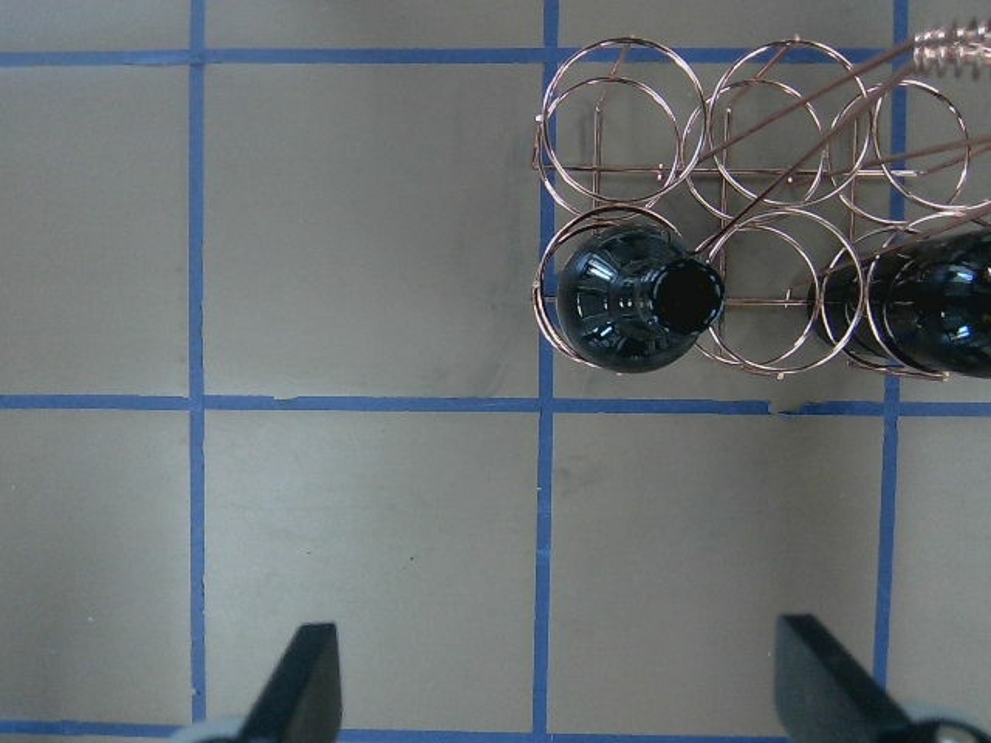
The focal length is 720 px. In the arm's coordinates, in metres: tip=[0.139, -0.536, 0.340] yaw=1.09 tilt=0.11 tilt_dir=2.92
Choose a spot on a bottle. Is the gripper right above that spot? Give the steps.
Bottle: pixel (638, 301)
Going straight down, the gripper lands at: (532, 460)
Error right in the image ≈ 0.035 m
Error up in the image ≈ 0.084 m
Image right, in the arm's axes = (cos(yaw), sin(yaw)) = (cos(1.09), sin(1.09)) = (0.462, 0.887)
Image up, in the arm's axes = (-sin(yaw), cos(yaw)) = (-0.887, 0.462)
Move = error right · image right + error up · image up = 0.035 · (0.462, 0.887) + 0.084 · (-0.887, 0.462) = (-0.058, 0.070) m
Goal = tip + move = (0.139, -0.536) + (-0.058, 0.070) = (0.081, -0.466) m
Length of the move = √((-0.058)² + 0.070²) = 0.091 m
Lined up (within 0.02 m)? 0.091 ≥ 0.02, so no
